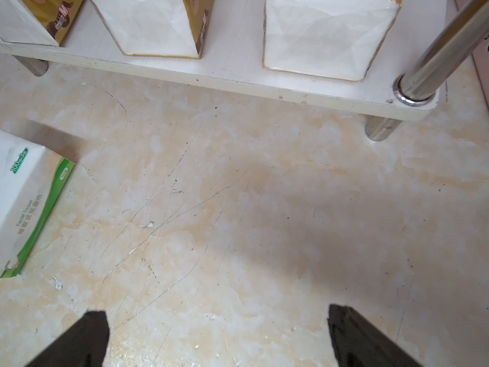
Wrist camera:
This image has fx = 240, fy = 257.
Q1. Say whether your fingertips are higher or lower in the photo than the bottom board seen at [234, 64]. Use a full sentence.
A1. In the photo, the fingertips appear lower than the bottom board seen at [234, 64].

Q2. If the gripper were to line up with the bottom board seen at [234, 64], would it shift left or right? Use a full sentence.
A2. Horizontally, the bottom board seen at [234, 64] is offset from the gripper to the right.

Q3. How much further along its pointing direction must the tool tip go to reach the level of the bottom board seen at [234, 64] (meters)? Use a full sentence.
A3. Along the gripper's pointing direction, the bottom board seen at [234, 64] lies ahead of the fingertips by 0.198 meters.

